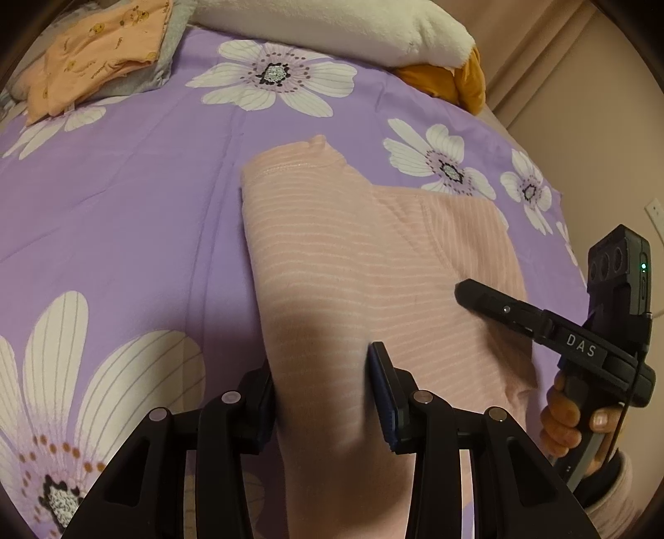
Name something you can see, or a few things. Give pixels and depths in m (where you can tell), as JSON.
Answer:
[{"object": "white plush pillow", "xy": [332, 29]}, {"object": "pink striped garment", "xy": [332, 257], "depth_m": 0.121}, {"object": "purple floral bedspread", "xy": [124, 216], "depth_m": 0.126}, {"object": "orange-yellow cushion", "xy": [452, 78]}]

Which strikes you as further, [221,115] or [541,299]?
[541,299]

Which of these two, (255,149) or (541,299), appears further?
(541,299)

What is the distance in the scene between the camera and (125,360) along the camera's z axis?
0.094m

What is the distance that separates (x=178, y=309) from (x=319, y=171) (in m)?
0.115

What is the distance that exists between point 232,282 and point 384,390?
9.9 cm

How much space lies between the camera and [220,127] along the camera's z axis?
7.77 inches

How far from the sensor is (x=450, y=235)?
179 mm

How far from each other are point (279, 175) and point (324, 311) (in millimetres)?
83

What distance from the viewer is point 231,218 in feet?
0.511

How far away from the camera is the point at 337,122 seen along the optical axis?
0.889ft

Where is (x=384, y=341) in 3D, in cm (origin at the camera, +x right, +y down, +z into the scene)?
(2.8, 2.9, 13.1)

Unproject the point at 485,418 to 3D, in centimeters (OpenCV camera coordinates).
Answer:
(4.9, 4.3, 6.3)

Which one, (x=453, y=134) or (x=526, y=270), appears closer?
(x=526, y=270)

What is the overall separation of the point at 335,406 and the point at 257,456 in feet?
0.169

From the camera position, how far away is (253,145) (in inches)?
7.83

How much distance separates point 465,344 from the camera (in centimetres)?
15.0

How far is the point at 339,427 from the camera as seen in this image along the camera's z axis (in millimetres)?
87
